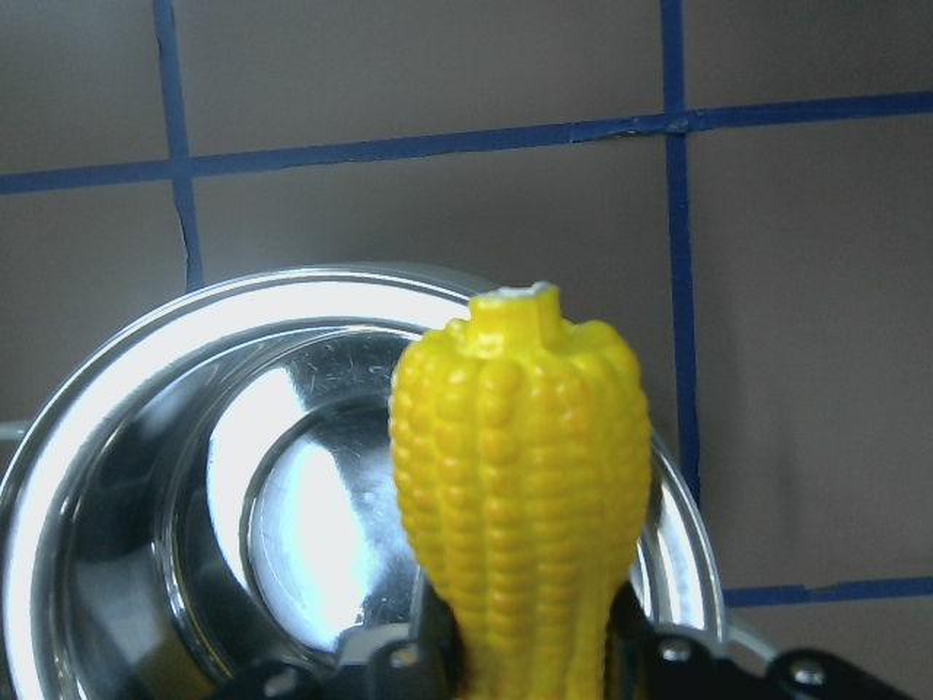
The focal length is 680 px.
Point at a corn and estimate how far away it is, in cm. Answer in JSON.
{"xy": [519, 429], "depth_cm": 11.0}
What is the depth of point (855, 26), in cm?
31.3
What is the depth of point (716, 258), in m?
0.326
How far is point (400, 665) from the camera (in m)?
0.110
